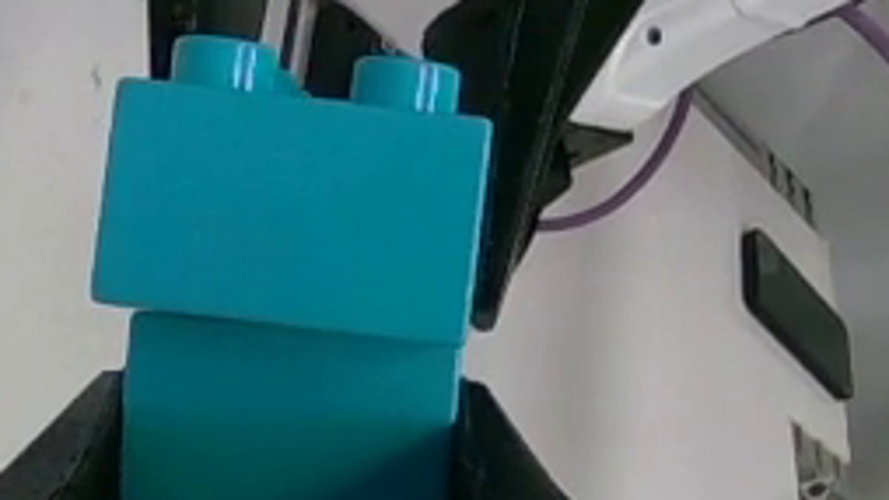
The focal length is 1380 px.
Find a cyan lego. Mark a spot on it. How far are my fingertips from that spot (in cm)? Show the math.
Where the fingertips would meet: pixel (294, 402), depth ≈ 14.9 cm
Cyan lego: pixel (288, 232), depth ≈ 11.4 cm
Ahead = object depth - fingertip depth = 11.4 - 14.9 = -3.5 cm
Right of the fingertips ≈ 0.1 cm
Down from the fingertips ≈ -1.8 cm
Straight-line distance = sqrt(ahead^2 + right^2 + down^2) = sqrt((-3.5)^2 + 0.1^2 + (-1.8)^2) = 3.9 cm
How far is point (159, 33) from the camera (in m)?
0.16
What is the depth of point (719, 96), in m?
1.11
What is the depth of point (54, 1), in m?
0.56
